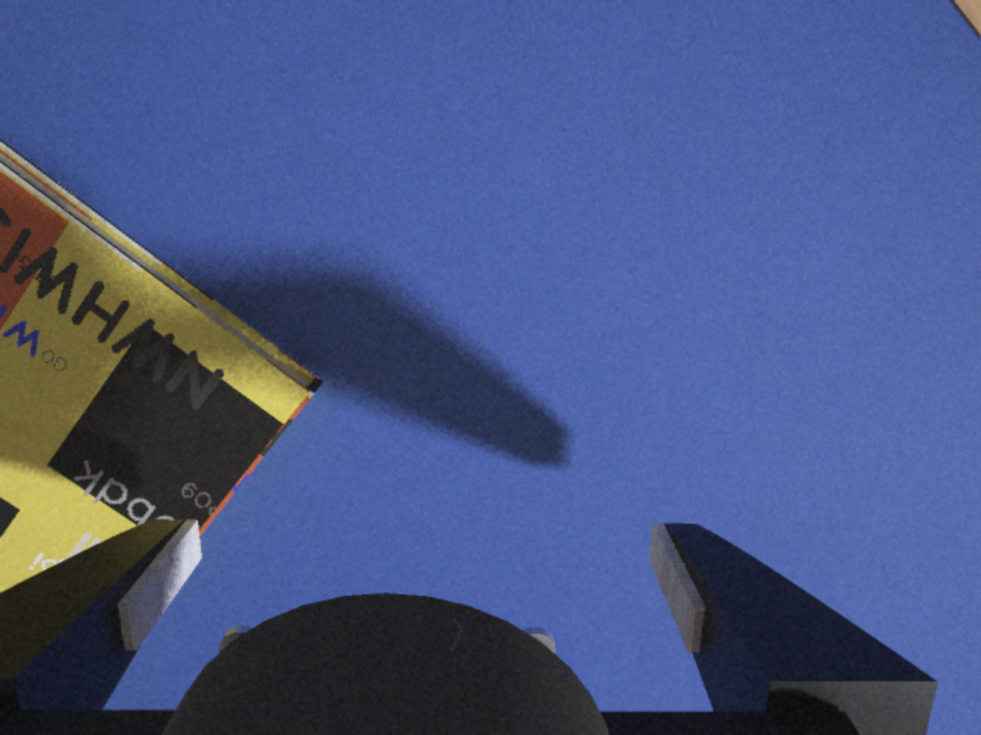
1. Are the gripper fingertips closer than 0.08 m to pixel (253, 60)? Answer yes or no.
no
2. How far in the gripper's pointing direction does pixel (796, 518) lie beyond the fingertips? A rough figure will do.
Estimated 2 cm.
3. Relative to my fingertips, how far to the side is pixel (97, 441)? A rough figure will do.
That's 7 cm to the left.
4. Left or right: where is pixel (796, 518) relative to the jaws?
Confirmed: right.
